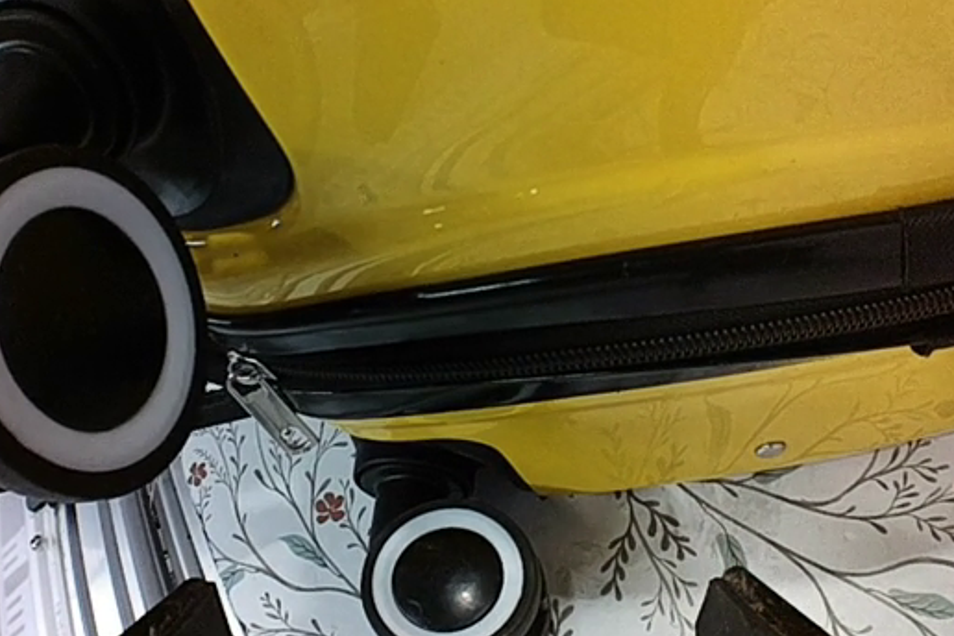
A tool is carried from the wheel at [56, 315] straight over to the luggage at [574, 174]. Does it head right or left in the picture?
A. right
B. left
A
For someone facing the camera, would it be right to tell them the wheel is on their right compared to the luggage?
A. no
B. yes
B
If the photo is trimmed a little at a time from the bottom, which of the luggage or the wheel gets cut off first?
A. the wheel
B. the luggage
A
